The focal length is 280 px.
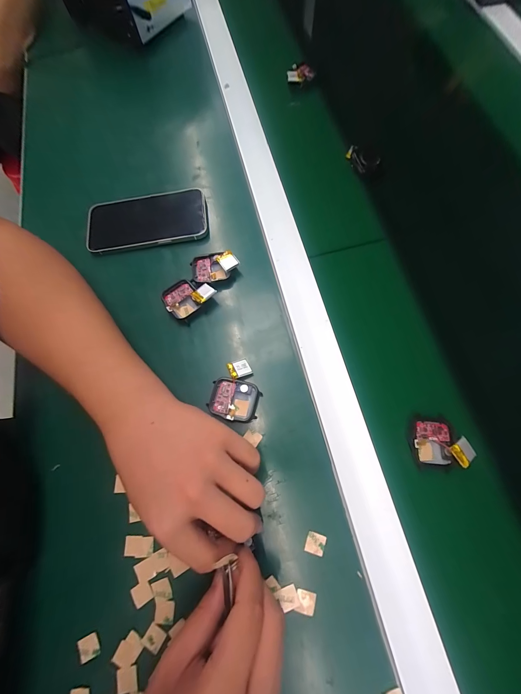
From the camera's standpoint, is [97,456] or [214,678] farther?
[97,456]

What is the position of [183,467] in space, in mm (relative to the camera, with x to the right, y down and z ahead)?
(-51, 81, 187)

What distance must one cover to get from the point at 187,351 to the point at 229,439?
0.383ft

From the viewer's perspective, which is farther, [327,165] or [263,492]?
[327,165]

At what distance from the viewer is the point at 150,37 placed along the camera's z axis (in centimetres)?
46.3

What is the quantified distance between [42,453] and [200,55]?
645 mm

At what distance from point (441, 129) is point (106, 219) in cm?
70.4

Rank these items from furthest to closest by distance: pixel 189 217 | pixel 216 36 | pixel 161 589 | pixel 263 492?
pixel 216 36, pixel 189 217, pixel 161 589, pixel 263 492

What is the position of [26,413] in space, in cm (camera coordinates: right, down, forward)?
(-22.1, 6.2, 26.4)

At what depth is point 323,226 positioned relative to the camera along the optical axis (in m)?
0.69

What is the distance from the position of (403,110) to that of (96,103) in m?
1.03

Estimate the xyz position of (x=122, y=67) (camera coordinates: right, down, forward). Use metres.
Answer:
(-0.249, -0.506, 0.505)

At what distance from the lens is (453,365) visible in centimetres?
63.9

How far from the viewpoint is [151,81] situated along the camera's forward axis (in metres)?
0.53

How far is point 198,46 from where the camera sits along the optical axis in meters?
0.46

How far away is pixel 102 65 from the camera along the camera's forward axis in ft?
1.63

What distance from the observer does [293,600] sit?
22.6 centimetres

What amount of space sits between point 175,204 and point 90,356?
222mm

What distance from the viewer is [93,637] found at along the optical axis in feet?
0.75

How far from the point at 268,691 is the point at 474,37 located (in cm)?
138.7

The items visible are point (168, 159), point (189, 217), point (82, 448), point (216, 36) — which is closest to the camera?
point (82, 448)

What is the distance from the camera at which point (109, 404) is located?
8.62 inches

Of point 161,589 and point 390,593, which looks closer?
point 161,589
